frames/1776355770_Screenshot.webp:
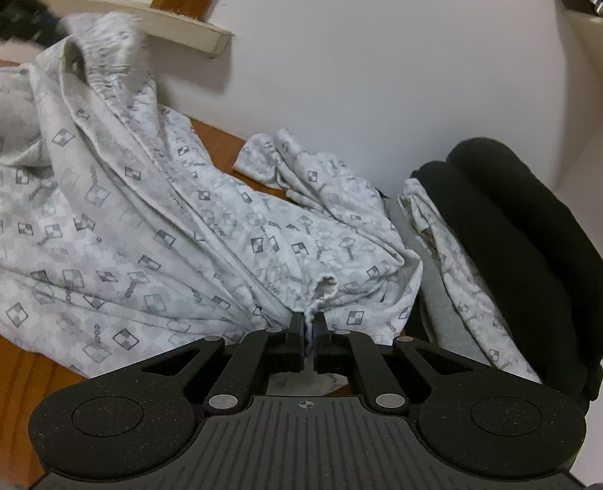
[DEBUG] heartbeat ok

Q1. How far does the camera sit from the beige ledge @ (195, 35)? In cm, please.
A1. Around 22.6 centimeters.

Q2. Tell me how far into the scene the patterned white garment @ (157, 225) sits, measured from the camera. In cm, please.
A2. Approximately 12.5 centimeters.

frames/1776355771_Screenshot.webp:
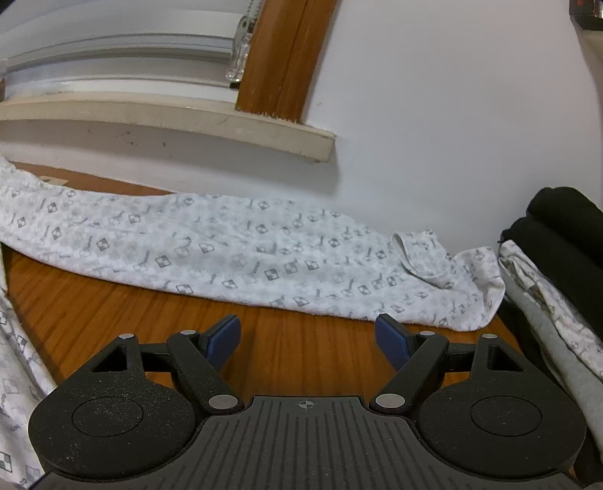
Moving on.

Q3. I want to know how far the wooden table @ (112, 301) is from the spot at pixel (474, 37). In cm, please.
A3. Estimated: 45.3 centimeters.

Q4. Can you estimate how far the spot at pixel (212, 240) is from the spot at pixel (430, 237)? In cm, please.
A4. Roughly 25.8 centimeters.

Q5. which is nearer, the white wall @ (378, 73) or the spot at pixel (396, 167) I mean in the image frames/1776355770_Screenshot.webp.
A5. The white wall @ (378, 73) is nearer the lens.

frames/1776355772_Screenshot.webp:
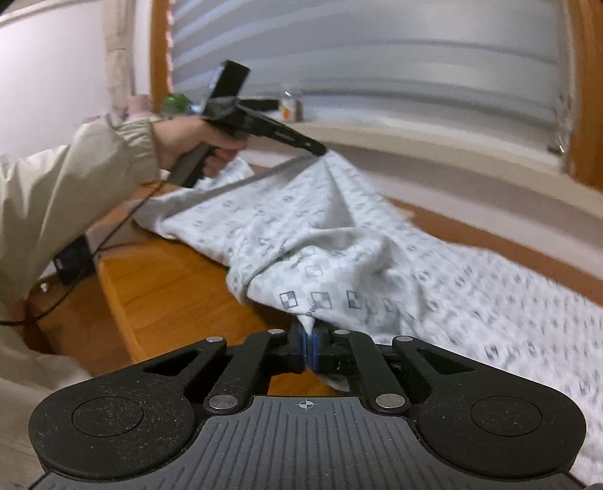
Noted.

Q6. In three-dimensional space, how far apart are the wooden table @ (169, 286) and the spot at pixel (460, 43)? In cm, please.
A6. They're about 51.9 centimeters apart.

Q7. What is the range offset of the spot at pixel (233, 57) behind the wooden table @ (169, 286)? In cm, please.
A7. My estimate is 46.0 centimeters.

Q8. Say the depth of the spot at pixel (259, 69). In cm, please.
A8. It's about 64.8 centimeters away.

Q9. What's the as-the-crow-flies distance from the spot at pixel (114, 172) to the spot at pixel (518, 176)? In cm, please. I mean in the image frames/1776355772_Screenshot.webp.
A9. 48.0 centimeters or so.

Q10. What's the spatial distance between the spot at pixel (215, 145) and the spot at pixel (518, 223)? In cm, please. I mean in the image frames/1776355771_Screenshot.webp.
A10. Around 41.1 centimeters.

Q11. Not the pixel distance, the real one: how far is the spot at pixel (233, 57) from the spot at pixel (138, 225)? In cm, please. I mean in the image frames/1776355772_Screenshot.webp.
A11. 62.4 centimeters

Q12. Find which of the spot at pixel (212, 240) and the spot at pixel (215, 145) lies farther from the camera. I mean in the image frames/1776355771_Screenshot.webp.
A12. It's the spot at pixel (215, 145).

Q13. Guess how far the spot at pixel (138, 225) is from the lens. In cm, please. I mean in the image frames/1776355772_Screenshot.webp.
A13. 36.2 centimeters.

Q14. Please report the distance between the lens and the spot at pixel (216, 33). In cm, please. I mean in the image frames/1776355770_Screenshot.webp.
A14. I'd estimate 22.6 centimeters.

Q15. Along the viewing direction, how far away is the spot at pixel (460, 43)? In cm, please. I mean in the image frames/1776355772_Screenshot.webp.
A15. The camera is 31.6 centimeters from the spot at pixel (460, 43).

